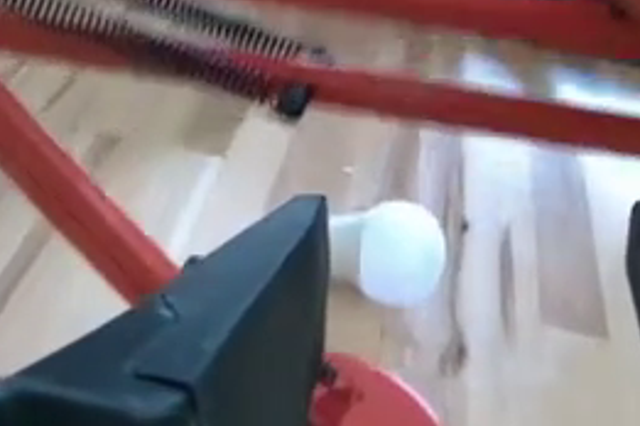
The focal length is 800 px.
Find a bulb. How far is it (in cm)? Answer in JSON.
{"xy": [388, 238], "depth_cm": 42.2}
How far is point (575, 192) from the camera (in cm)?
59.9
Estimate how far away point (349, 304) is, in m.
0.464
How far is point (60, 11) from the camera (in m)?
0.224
